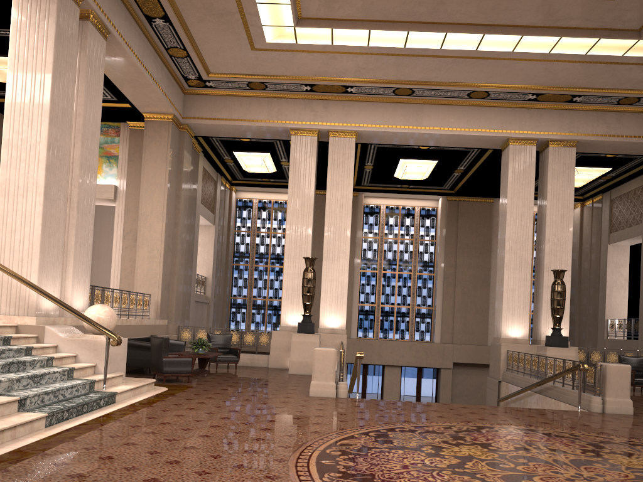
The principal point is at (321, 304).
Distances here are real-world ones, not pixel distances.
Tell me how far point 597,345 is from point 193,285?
14.1 meters

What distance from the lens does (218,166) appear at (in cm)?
1911

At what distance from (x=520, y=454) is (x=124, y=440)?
3964 millimetres

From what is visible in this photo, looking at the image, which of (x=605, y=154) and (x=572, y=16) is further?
(x=605, y=154)

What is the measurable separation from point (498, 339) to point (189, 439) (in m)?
10.8

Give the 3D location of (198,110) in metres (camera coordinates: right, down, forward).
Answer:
(-3.28, -5.15, 14.69)

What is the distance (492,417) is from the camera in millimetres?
8029

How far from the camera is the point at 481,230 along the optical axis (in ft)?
69.6

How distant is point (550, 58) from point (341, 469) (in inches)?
442

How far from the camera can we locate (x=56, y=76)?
27.9 feet

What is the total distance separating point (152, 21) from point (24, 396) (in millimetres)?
8783

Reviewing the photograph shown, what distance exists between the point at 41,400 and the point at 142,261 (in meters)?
8.32

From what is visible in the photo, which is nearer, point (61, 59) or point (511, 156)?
point (61, 59)

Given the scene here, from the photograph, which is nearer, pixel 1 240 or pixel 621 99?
pixel 1 240

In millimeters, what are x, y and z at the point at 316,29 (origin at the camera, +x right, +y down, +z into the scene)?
(-98, -5714, 11503)

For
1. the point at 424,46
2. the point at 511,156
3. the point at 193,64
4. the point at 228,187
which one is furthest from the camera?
the point at 228,187

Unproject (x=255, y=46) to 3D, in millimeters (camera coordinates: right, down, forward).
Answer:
(-1479, -5758, 12355)

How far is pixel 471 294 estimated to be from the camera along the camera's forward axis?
21.1 metres

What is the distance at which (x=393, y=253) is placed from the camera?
2194 cm

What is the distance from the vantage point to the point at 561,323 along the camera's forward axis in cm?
1439

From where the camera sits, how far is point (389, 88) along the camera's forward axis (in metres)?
13.9

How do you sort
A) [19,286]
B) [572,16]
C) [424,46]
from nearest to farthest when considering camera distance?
[19,286]
[572,16]
[424,46]

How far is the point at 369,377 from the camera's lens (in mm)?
21298
